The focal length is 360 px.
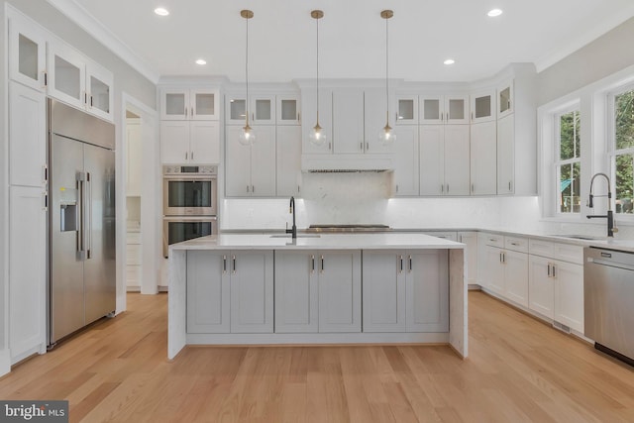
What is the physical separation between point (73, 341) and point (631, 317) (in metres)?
4.50

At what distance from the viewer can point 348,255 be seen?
10.1 ft

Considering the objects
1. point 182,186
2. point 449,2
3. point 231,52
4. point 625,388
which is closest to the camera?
point 625,388

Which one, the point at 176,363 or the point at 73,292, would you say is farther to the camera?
the point at 73,292

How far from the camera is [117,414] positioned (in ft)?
6.72

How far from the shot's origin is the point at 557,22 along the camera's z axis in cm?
354

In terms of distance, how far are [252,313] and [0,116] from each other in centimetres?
232

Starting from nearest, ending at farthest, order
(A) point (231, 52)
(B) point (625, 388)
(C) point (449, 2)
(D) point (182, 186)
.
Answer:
1. (B) point (625, 388)
2. (C) point (449, 2)
3. (A) point (231, 52)
4. (D) point (182, 186)

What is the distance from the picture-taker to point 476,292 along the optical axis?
16.7 ft

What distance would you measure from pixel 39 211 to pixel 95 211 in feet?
2.34

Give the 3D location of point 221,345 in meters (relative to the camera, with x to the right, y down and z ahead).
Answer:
(-0.82, 1.14, 3.09)

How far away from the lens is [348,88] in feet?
16.7

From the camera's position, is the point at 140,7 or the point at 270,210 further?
the point at 270,210

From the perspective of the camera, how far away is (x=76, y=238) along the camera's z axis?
10.8 feet

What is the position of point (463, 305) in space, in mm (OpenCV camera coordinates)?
(1137, 732, 2809)

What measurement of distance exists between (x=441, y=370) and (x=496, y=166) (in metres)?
3.37

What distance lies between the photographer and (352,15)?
3.41 meters

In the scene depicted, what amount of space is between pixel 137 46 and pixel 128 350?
3208 mm

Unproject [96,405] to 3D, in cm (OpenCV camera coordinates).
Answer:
(-131, 115, 214)

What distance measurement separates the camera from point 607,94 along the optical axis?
365 cm

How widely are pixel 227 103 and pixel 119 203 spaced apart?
6.91 ft

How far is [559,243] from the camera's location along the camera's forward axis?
3.41m

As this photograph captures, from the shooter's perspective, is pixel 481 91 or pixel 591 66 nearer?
pixel 591 66
